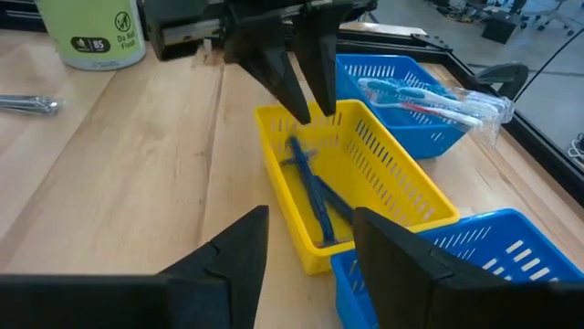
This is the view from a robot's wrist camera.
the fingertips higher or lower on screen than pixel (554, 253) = higher
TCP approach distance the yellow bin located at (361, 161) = 17.9 cm
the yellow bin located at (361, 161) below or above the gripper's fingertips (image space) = above
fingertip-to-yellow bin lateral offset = right 6.0 cm
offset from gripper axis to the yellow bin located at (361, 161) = right 6.0 cm, then down 4.3 cm
